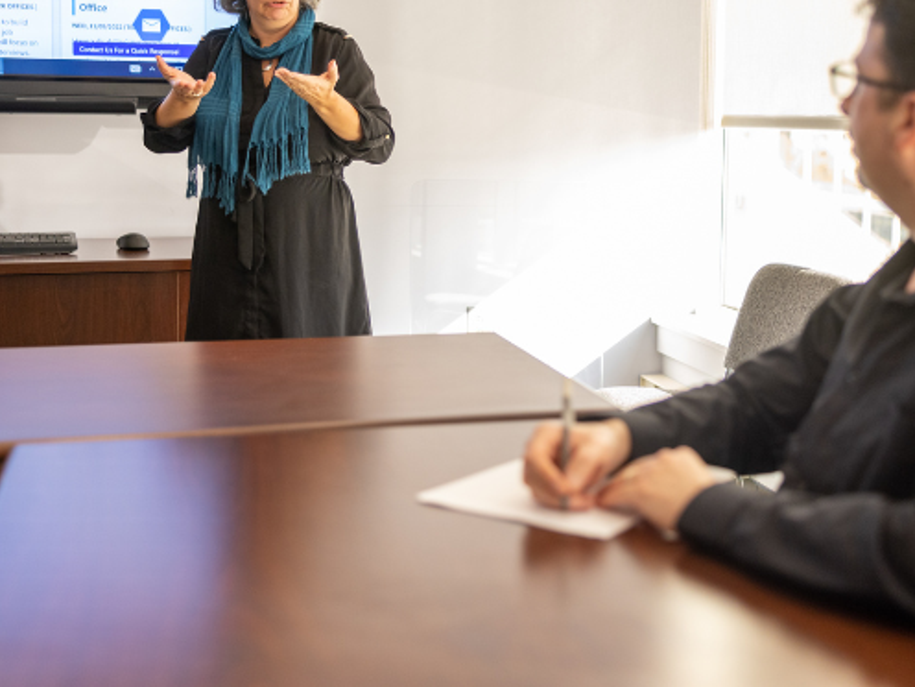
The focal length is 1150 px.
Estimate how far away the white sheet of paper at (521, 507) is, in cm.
123.2
